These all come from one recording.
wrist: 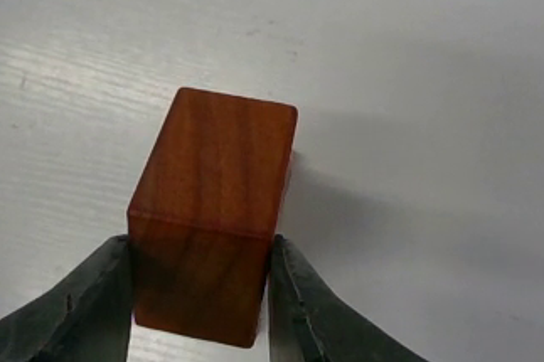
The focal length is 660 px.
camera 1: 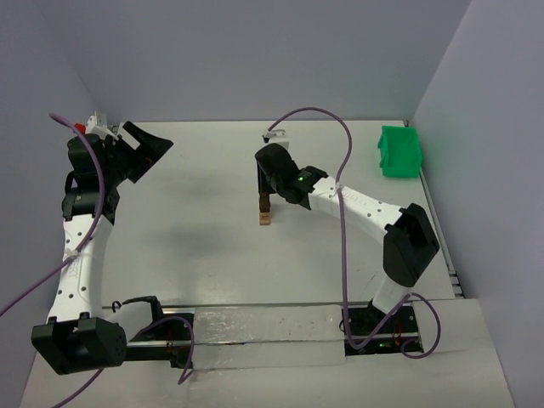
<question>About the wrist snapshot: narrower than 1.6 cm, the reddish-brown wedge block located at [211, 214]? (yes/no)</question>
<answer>No</answer>
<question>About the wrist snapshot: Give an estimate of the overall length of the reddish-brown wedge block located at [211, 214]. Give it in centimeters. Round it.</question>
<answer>It comes to about 6 cm.</answer>
